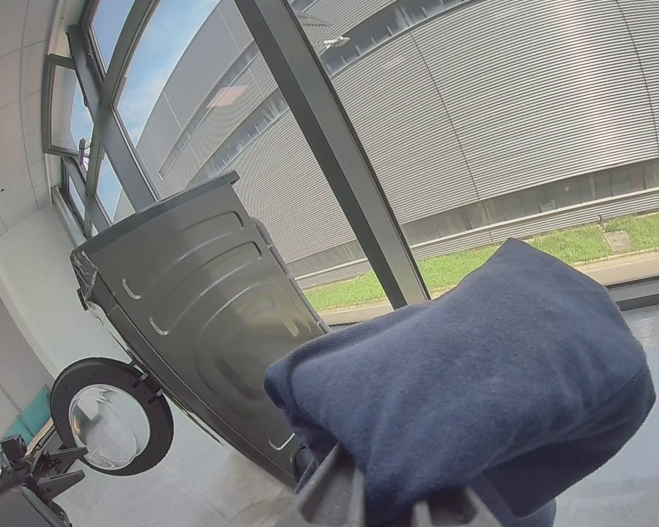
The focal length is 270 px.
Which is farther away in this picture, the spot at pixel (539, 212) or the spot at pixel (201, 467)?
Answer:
the spot at pixel (201, 467)
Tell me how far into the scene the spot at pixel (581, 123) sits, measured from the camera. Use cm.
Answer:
46.6 cm
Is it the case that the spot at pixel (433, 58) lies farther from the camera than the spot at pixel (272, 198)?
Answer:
nope
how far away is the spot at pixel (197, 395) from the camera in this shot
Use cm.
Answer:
47.8 cm
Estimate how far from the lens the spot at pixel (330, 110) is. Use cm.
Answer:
76.8 cm
